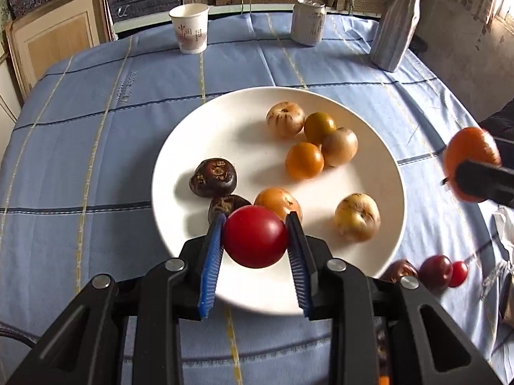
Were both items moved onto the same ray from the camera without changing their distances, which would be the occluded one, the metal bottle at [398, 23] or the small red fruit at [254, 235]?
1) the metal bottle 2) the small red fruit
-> 1) the metal bottle
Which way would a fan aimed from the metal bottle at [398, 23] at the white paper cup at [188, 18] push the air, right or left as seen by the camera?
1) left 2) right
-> 1) left
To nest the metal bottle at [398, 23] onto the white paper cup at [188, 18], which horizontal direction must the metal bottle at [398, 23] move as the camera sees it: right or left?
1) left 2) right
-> 1) left
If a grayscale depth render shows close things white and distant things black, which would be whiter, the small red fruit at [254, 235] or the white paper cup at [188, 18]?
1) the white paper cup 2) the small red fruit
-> 2) the small red fruit
